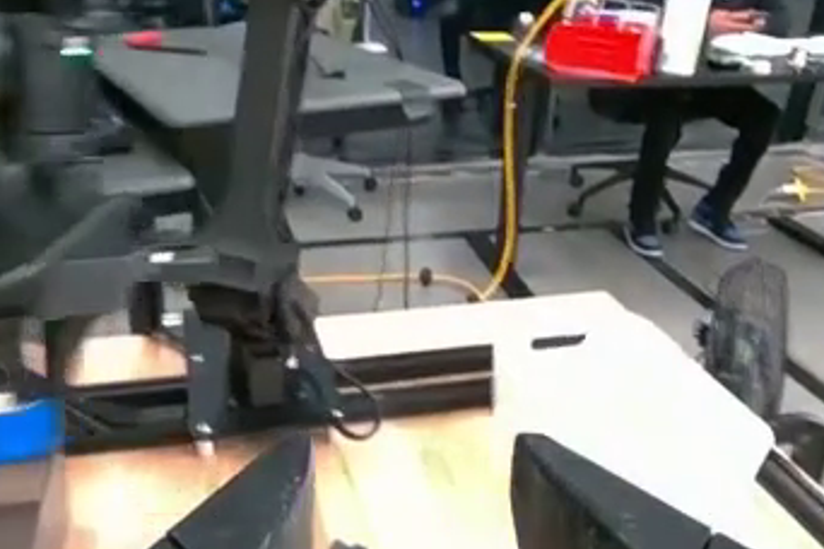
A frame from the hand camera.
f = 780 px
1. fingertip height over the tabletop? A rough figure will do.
332 millimetres
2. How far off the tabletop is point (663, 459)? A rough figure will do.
57 millimetres
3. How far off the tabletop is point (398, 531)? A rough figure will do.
0 millimetres
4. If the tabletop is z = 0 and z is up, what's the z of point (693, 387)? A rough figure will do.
71 millimetres
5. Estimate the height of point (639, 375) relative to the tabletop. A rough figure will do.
53 millimetres
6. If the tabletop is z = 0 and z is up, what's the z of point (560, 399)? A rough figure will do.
41 millimetres
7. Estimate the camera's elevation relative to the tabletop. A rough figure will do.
405 millimetres
